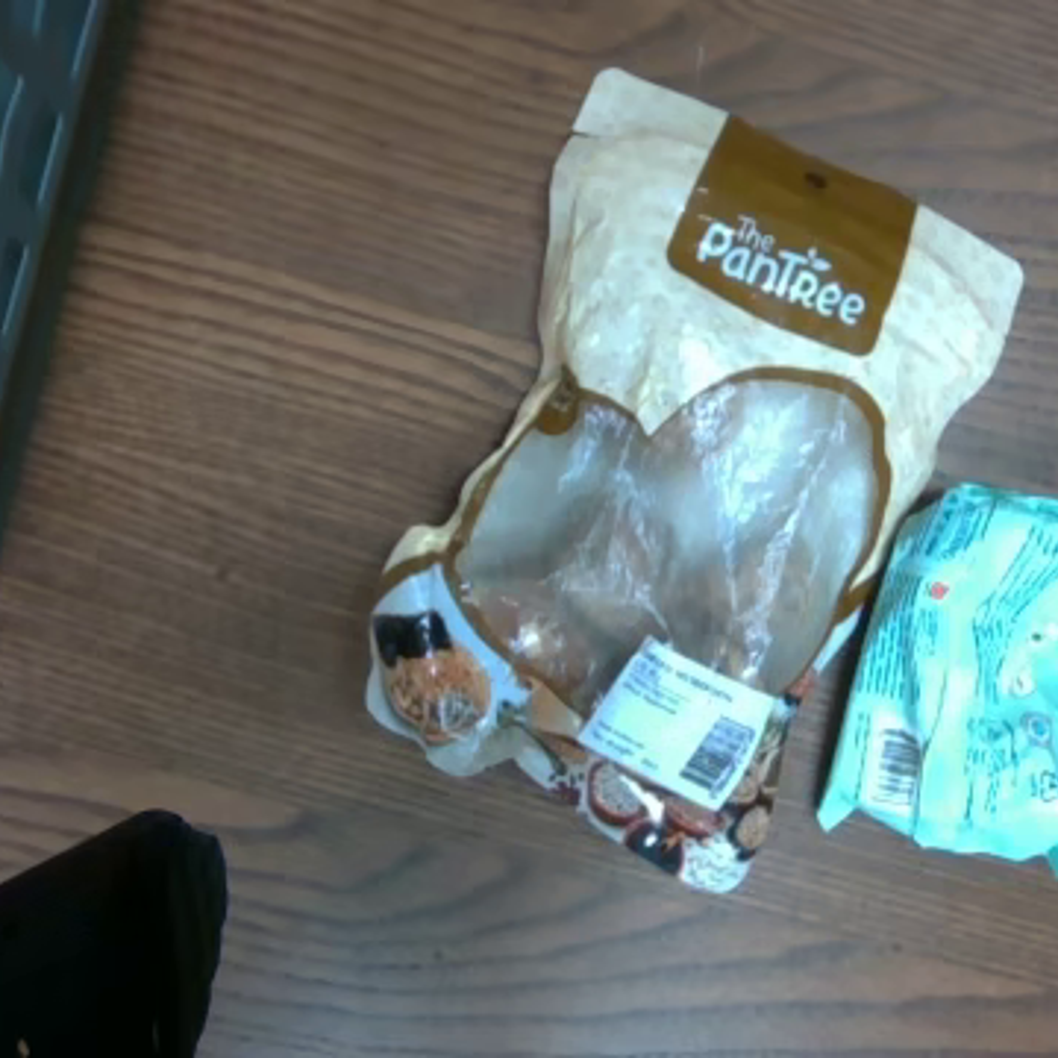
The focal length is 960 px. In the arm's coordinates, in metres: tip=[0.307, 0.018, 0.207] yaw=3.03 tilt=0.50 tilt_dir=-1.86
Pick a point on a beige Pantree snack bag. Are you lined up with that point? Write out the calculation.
Beige Pantree snack bag: at (736, 442)
Going straight down, the gripper lands at: (600, 670)
Offset right in the picture ≈ 0.039 m
Offset up in the picture ≈ 0.067 m
Picture right, in the arm's axes = (cos(yaw), sin(yaw)) = (cos(3.03), sin(3.03)) = (-0.994, 0.111)
Picture up, in the arm's axes = (-sin(yaw), cos(yaw)) = (-0.111, -0.994)
Move = offset right × picture right + offset up × picture up = 0.039 × (-0.994, 0.111) + 0.067 × (-0.111, -0.994) = (-0.046, -0.062) m
Target = tip + move = (0.307, 0.018) + (-0.046, -0.062) = (0.261, -0.044) m
Length of the move = √((-0.046)² + (-0.062)²) = 0.077 m
Lined up (within 0.02 m)? 0.077 ≥ 0.02, so no
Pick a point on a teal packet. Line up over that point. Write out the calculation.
Teal packet: at (991, 674)
Going straight down, the gripper lands at: (600, 670)
Offset right in the picture ≈ 0.120 m
Offset up in the picture ≈ -0.002 m
Picture right, in the arm's axes = (cos(yaw), sin(yaw)) = (cos(3.03), sin(3.03)) = (-0.994, 0.111)
Picture up, in the arm's axes = (-sin(yaw), cos(yaw)) = (-0.111, -0.994)
Move = offset right × picture right + offset up × picture up = 0.120 × (-0.994, 0.111) + (-0.002) × (-0.111, -0.994) = (-0.119, 0.015) m
Target = tip + move = (0.307, 0.018) + (-0.119, 0.015) = (0.188, 0.033) m
Length of the move = √((-0.119)² + 0.015²) = 0.120 m
Lined up already (within 0.02 m)? 0.120 ≥ 0.02, so no
